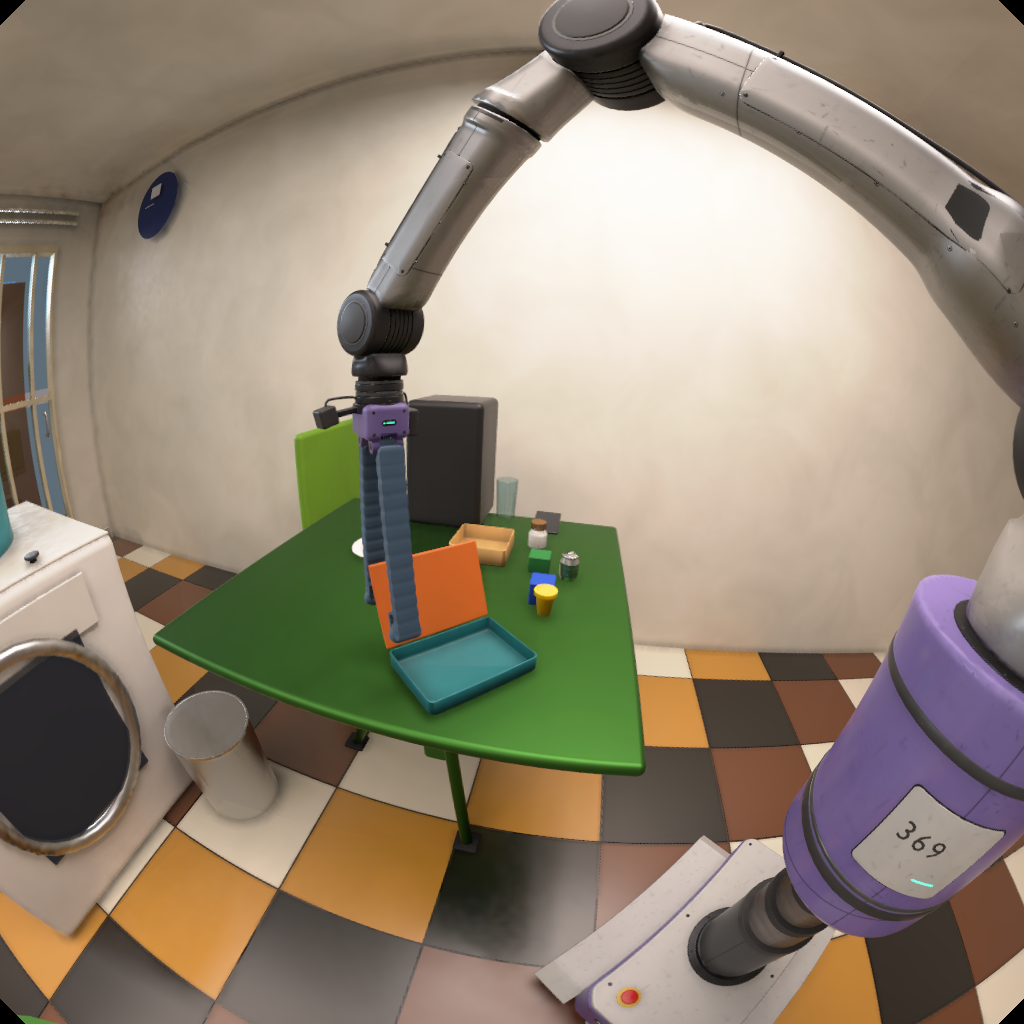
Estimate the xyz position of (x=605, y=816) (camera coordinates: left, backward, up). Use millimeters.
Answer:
(-278, -1021, -905)

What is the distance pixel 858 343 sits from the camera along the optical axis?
1247mm

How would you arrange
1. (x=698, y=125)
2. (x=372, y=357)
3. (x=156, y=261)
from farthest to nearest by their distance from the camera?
(x=156, y=261) → (x=698, y=125) → (x=372, y=357)

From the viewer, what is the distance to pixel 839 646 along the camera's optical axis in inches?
66.50

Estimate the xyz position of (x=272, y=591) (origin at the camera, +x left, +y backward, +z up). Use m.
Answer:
(0.518, -0.811, -0.172)

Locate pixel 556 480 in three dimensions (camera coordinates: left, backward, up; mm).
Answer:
(-176, -1671, 124)

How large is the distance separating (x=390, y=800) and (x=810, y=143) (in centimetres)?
153.6

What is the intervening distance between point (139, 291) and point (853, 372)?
3.839 metres

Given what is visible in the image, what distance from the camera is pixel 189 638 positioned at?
61.5 cm

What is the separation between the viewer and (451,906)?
2.400ft

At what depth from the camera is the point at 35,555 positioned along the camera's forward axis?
49.5 cm

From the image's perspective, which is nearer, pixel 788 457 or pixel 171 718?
pixel 171 718

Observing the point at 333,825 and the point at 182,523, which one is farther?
the point at 182,523

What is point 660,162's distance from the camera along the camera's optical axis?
1.173m

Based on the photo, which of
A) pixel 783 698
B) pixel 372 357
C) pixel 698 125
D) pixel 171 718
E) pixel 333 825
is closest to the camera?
pixel 372 357

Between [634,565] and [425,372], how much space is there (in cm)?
116.8

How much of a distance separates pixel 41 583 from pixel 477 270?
1.675 m

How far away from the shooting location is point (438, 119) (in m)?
1.223

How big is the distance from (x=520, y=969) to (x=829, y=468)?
2.007m

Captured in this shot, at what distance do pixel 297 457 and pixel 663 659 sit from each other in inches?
67.06

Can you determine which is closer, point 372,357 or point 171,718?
point 372,357

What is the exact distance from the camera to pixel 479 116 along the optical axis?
288 millimetres

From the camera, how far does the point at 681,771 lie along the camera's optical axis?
1.166 meters
